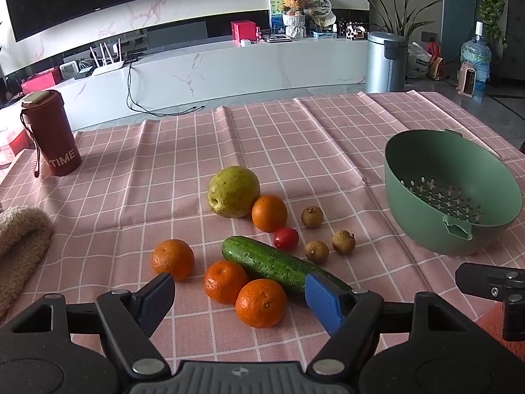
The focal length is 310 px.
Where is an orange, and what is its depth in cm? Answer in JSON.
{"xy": [261, 300], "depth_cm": 25.2}
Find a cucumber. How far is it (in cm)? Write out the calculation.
Pixel: (261, 261)
Edge pixels: (279, 283), (290, 255)
Span in pixels = √((290 − 279)² + (283 − 255)²) = 30 px
Physical span ≈ 2.9 cm
Depth = focal length × physical span ÷ span in pixels = 310 × 2.9 ÷ 30 = 30.0 cm
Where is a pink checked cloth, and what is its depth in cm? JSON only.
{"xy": [136, 192], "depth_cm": 45.0}
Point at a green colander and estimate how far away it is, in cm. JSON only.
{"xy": [453, 198], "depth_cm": 37.2}
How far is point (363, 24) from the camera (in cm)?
172.0
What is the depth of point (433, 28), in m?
1.83
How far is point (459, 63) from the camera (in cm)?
196.1
